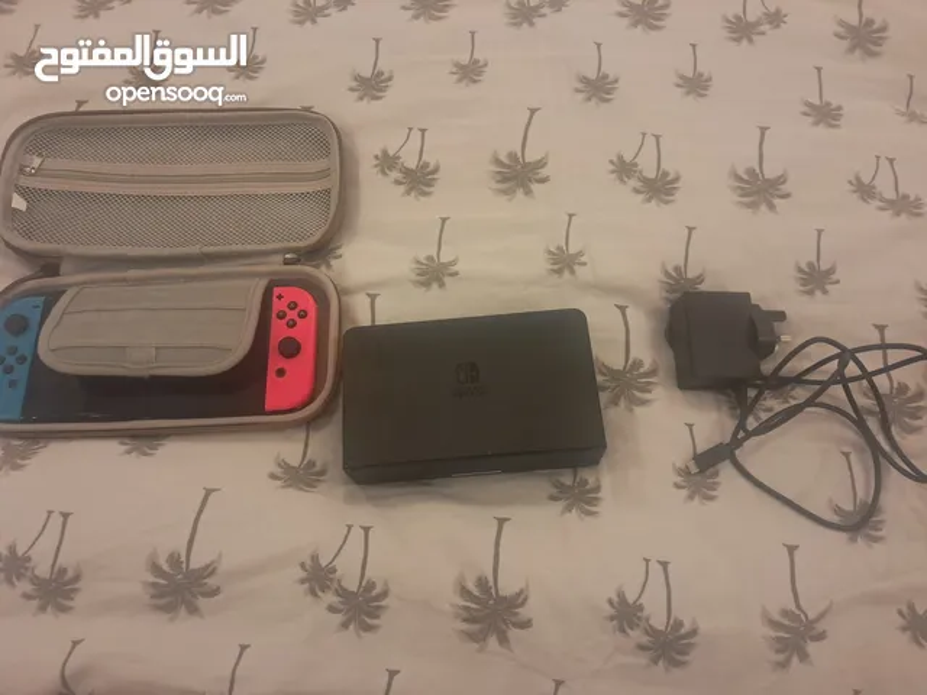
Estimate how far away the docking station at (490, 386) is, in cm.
51.9
